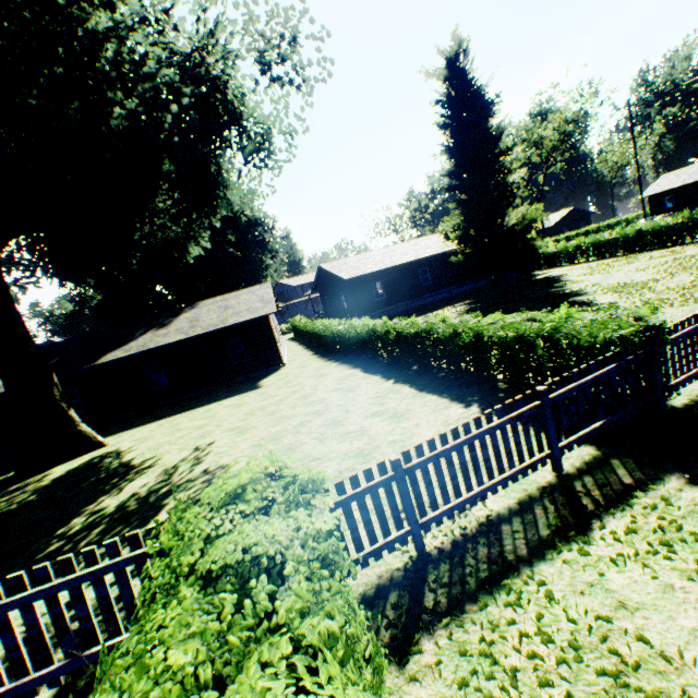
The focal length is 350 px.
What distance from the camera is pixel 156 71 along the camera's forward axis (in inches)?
412

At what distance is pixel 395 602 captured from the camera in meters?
3.93

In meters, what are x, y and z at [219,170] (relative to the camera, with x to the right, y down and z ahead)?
(-6.50, -8.97, 17.55)

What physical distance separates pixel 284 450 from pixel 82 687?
5.57 metres

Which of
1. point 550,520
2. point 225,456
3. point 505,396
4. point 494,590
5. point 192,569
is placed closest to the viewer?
point 192,569

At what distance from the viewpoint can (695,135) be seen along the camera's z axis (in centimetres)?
7650

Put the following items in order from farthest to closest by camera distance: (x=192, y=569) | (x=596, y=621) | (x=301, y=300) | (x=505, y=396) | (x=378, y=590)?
(x=301, y=300), (x=505, y=396), (x=378, y=590), (x=596, y=621), (x=192, y=569)

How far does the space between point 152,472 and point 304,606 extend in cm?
1078

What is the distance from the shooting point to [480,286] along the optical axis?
3522cm

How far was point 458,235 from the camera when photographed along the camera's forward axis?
30.0m

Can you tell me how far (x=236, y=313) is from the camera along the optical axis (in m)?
22.2

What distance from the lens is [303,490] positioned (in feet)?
10.2

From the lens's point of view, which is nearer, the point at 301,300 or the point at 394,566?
the point at 394,566

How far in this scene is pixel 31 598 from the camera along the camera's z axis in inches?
128

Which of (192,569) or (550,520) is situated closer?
(192,569)

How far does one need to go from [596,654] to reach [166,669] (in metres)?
3.43

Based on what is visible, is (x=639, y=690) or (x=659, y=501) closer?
(x=639, y=690)

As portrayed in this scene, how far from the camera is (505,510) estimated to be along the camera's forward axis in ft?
16.1

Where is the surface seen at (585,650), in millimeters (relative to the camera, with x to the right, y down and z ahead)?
(2042, 2607, 3018)

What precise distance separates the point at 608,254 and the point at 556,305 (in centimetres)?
1863

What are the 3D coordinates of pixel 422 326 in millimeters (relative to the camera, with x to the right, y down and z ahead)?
(2533, -769, 12008)

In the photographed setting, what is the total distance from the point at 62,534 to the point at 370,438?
755cm

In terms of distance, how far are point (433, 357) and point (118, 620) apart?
9774 mm
